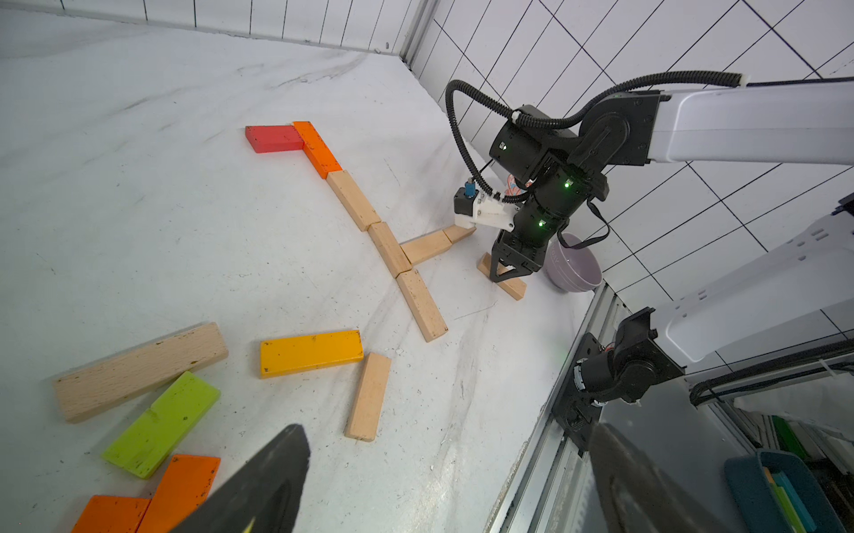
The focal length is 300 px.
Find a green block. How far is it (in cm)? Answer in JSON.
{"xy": [147, 443], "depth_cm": 20.3}
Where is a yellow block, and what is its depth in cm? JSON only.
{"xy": [298, 354], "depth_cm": 27.6}
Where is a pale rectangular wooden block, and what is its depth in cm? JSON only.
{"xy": [363, 424], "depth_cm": 27.6}
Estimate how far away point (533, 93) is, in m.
0.648
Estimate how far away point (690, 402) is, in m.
0.628
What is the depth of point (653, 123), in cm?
27.6
